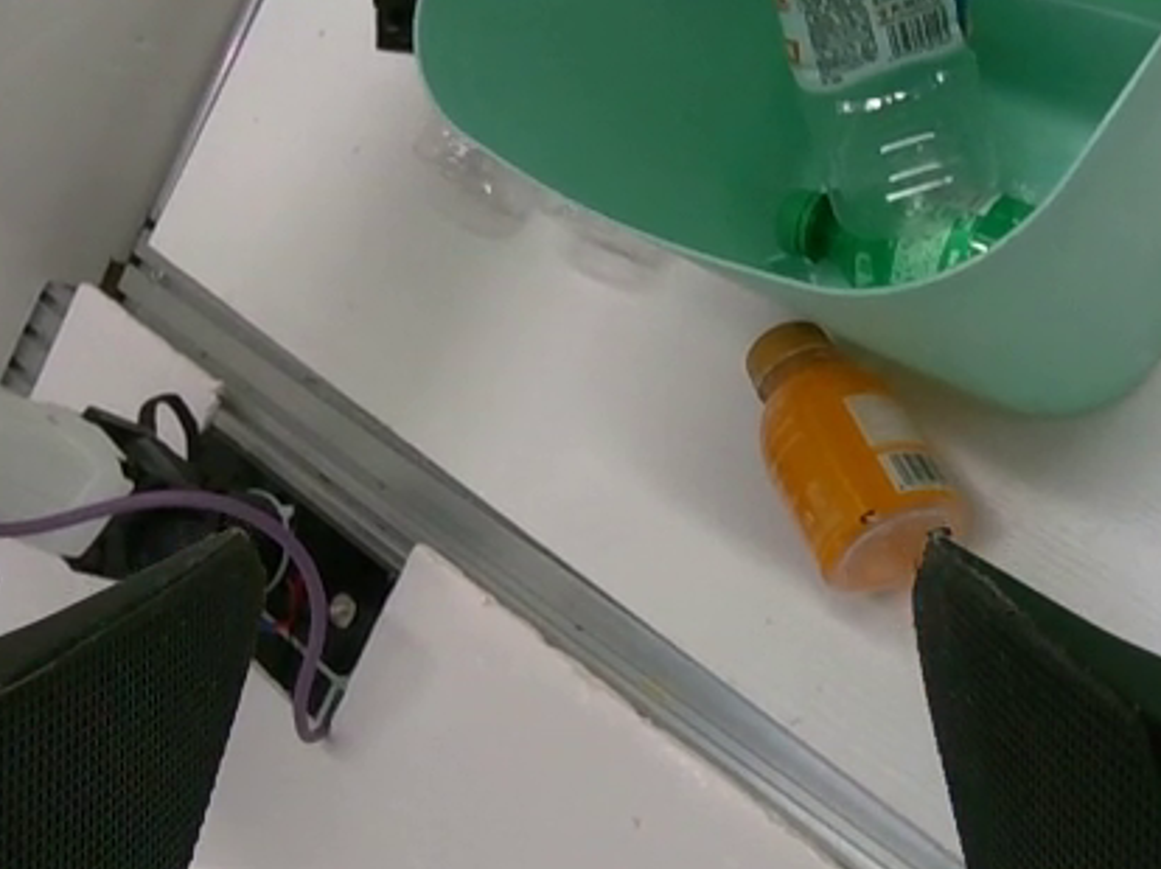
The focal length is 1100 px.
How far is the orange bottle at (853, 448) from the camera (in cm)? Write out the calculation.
True size ≈ 6.4 cm
Opposite edges: (779, 498), (908, 413)
Size in pixels = √((908 - 779)² + (498 - 413)²) = 154 px
Depth = focal length · true size / size in pixels = 1100 · 6.4 / 154 = 45.7 cm
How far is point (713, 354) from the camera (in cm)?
54.8
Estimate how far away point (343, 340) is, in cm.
68.1
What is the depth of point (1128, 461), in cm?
44.6
